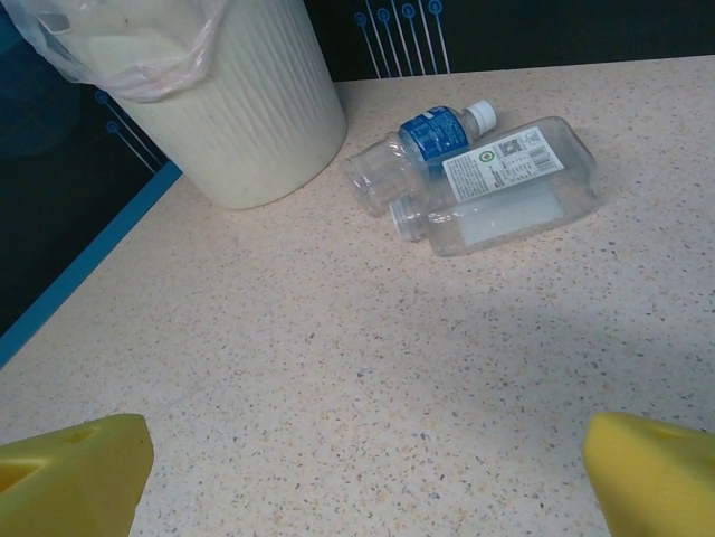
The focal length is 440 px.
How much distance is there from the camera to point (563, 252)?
1.143 feet

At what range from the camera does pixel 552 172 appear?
13.03 inches

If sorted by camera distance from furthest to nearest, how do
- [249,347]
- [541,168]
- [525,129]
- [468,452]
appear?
[249,347] → [525,129] → [541,168] → [468,452]

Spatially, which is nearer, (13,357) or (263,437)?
(263,437)

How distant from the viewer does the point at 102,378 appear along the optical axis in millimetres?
455

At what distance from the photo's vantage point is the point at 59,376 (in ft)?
1.58

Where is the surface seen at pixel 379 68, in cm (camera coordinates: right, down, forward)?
(2.9, -29.3, 62.6)

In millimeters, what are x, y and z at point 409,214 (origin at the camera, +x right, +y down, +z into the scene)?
(43, -50, 372)

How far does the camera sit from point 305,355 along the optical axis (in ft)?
1.24

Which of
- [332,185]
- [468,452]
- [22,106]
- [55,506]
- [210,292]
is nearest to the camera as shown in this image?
[55,506]

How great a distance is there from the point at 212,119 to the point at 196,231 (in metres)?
0.17

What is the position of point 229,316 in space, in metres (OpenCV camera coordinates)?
(-0.131, 0.044, 0.443)

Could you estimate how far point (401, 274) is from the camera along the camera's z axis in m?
0.39

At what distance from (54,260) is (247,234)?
1.128 feet

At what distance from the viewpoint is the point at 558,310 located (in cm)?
32.0

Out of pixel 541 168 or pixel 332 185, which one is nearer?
pixel 541 168

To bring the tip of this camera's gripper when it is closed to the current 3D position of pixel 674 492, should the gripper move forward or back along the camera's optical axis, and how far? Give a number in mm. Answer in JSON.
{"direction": "back", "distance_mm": 24}

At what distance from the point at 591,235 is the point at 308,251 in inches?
10.37

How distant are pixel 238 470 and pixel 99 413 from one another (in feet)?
0.61

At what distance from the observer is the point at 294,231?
1.606ft

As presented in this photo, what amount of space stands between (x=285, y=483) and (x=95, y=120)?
0.61m

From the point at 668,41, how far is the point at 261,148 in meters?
0.43

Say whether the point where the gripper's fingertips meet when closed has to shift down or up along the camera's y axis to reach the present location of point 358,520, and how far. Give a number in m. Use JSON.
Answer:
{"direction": "down", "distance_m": 0.125}

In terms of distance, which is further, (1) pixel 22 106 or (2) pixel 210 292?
(1) pixel 22 106

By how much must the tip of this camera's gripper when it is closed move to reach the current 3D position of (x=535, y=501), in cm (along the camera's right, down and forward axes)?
(10.1, 9.8, 15.9)

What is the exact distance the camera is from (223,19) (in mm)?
378

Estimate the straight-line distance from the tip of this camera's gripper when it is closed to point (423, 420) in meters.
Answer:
0.23
